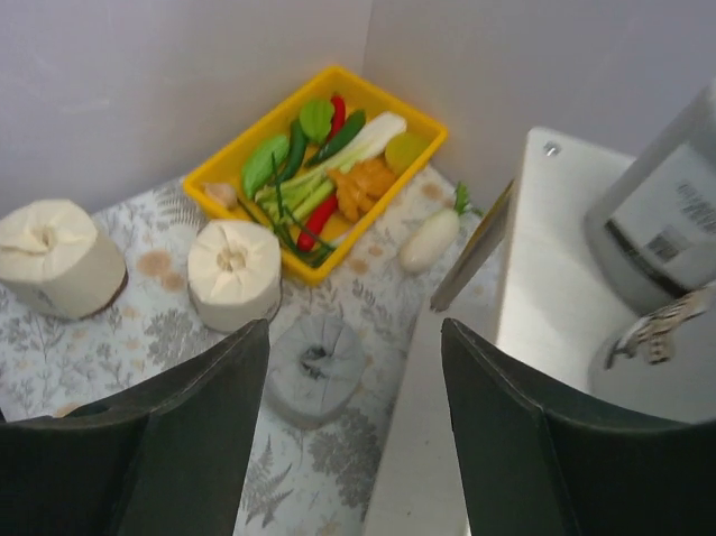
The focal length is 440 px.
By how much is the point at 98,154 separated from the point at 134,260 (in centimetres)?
15.7

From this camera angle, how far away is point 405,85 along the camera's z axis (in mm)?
774

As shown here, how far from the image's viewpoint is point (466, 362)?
4.47 inches

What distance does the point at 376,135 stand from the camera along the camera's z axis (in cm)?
74.4

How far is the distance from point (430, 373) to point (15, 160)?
57.6 cm

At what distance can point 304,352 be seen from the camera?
0.477 m

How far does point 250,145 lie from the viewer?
68.7 cm

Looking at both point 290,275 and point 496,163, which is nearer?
point 290,275

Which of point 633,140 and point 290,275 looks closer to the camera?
point 633,140

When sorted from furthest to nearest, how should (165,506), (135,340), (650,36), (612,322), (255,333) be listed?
(135,340)
(650,36)
(612,322)
(255,333)
(165,506)

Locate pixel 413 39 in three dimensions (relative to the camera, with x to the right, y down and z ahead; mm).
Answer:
(90, -368, 709)

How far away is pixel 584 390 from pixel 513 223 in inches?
4.43

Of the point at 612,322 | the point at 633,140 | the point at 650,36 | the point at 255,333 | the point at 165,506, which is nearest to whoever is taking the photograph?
the point at 165,506

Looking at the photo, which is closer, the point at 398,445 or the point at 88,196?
the point at 398,445

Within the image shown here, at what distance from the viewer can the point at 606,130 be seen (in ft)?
1.761

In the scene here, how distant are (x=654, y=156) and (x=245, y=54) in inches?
23.15

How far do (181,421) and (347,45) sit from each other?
0.814m

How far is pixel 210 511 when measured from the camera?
91 millimetres

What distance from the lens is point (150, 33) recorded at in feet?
1.762

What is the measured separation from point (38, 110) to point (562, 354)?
61.1cm

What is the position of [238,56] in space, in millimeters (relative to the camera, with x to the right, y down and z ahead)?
(-175, -309, 644)

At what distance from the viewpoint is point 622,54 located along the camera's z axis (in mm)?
485

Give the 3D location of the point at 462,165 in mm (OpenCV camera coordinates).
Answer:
(180, -176, 755)
